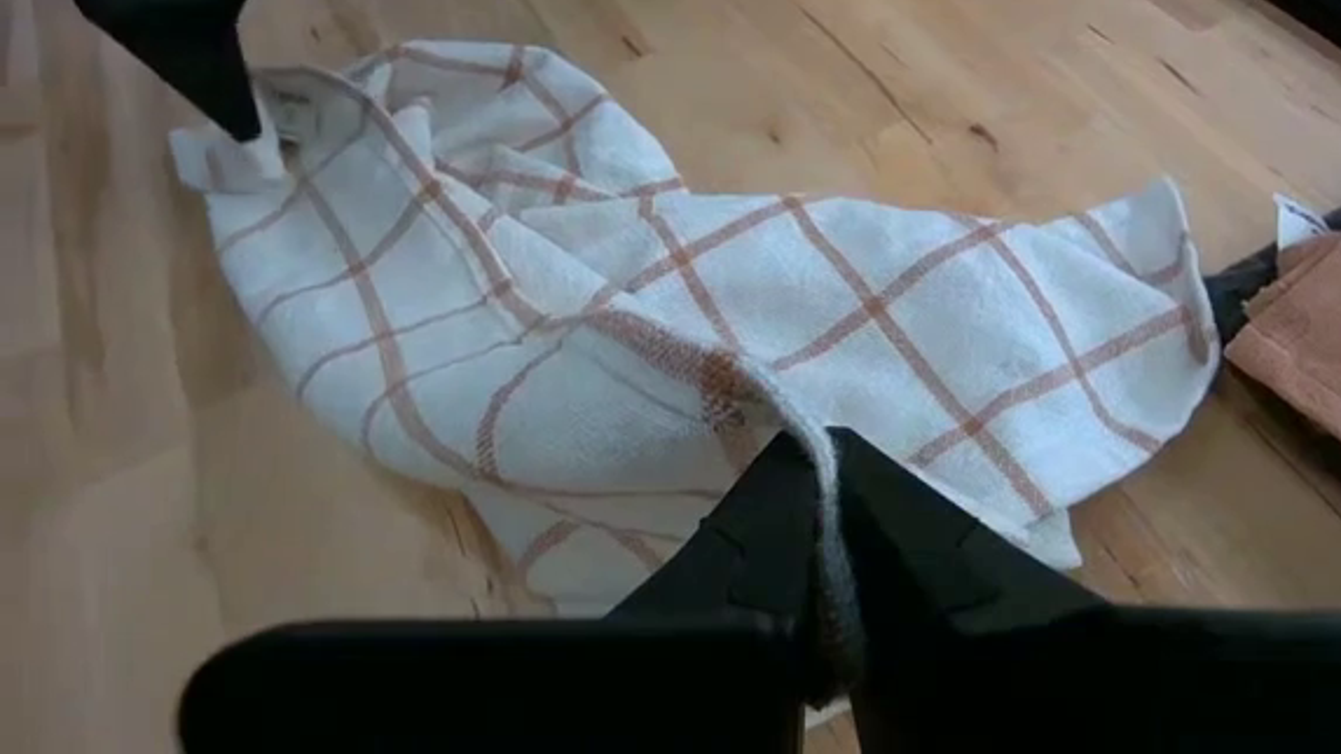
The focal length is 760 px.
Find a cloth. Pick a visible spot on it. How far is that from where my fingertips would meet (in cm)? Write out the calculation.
Where the fingertips would meet: pixel (822, 466), depth ≈ 10.9 cm
Cloth: pixel (850, 321), depth ≈ 30.4 cm
Forward = object depth - fingertip depth = 30.4 - 10.9 = 19.5 cm
Right of the fingertips ≈ 3.0 cm
Down from the fingertips ≈ -2.5 cm
Straight-line distance = √(forward² + right² + down²) = √(19.5² + 3.0² + (-2.5)²) = 19.9 cm
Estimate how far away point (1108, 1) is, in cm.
42.9
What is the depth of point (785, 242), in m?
0.324
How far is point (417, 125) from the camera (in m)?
0.347
